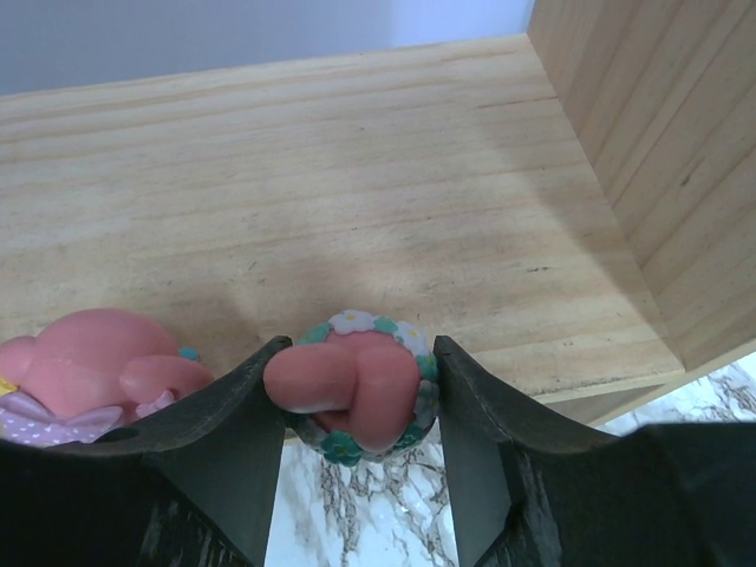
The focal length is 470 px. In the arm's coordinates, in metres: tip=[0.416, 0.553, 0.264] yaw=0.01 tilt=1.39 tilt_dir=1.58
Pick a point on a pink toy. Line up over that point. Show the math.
Pink toy: pixel (98, 359)
Spot straight below the gripper: (362, 347)
Error right in the picture ≈ -0.067 m
Error up in the picture ≈ -0.014 m
Picture right, in the arm's axes = (cos(yaw), sin(yaw)) = (cos(0.01), sin(0.01)) = (1.000, 0.010)
Picture up, in the arm's axes = (-sin(yaw), cos(yaw)) = (-0.010, 1.000)
Move = error right × picture right + error up × picture up = -0.067 × (1.000, 0.010) + (-0.014) × (-0.010, 1.000) = (-0.067, -0.015) m
Target = tip + move = (0.416, 0.553) + (-0.067, -0.015) = (0.349, 0.538) m
Distance to move = √((-0.067)² + (-0.015)²) = 0.069 m
Lined up to begin with (within 0.02 m)? 0.069 ≥ 0.02, so no
